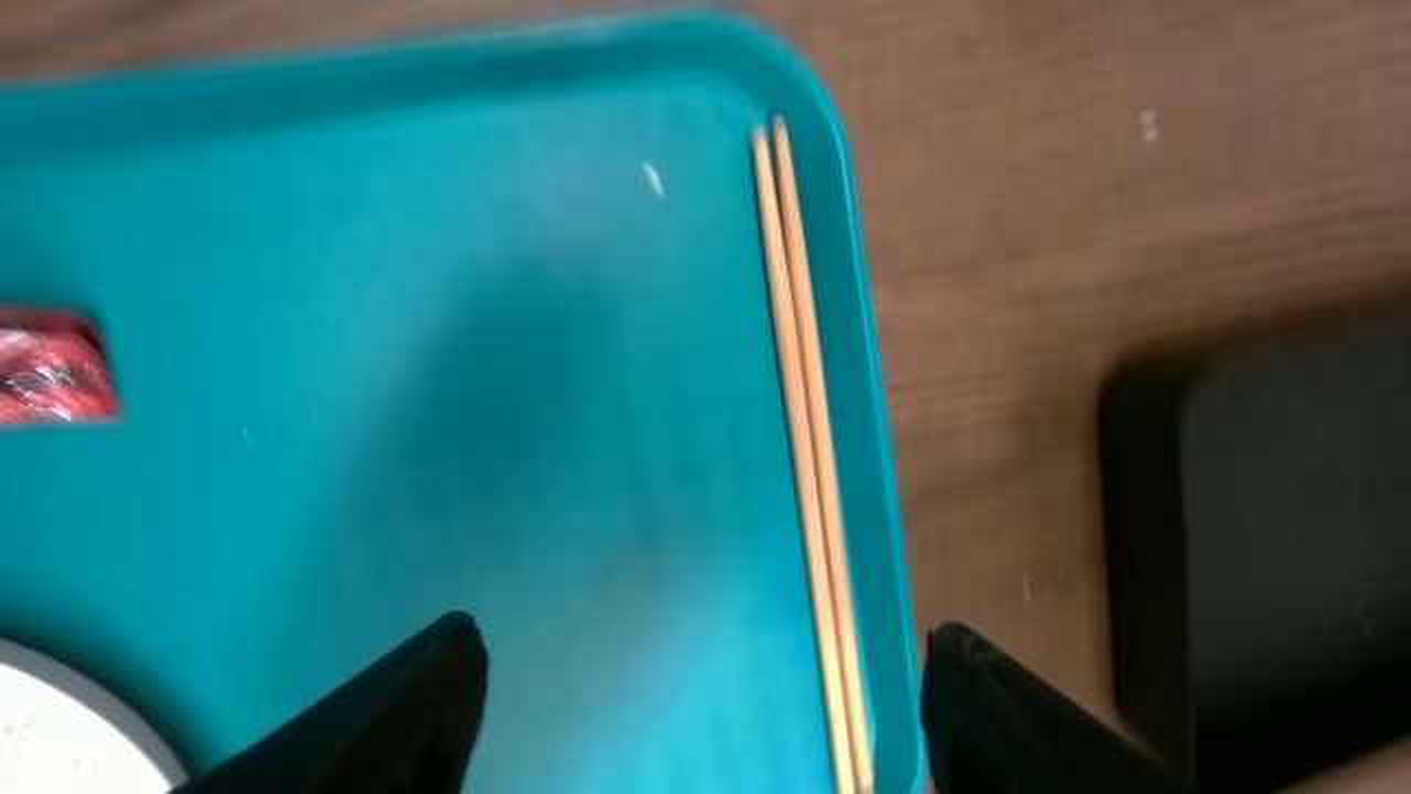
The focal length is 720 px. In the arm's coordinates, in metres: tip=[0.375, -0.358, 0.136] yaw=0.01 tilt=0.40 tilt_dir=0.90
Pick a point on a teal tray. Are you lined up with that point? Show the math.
Teal tray: at (400, 245)
Going straight down, the gripper lands at: (593, 440)
Offset right in the image ~ -0.054 m
Offset up in the image ~ 0.059 m
Image right, in the arm's axes = (cos(yaw), sin(yaw)) = (cos(0.01), sin(0.01)) = (1.000, 0.010)
Image up, in the arm's axes = (-sin(yaw), cos(yaw)) = (-0.010, 1.000)
Move = offset right * image right + offset up * image up = -0.054 * (1.000, 0.010) + 0.059 * (-0.010, 1.000) = (-0.055, 0.058) m
Target = tip + move = (0.375, -0.358) + (-0.055, 0.058) = (0.320, -0.300) m
Distance to move = sqrt((-0.055)**2 + 0.058**2) = 0.080 m
Lined up (within 0.02 m)? 0.080 >= 0.02, so no
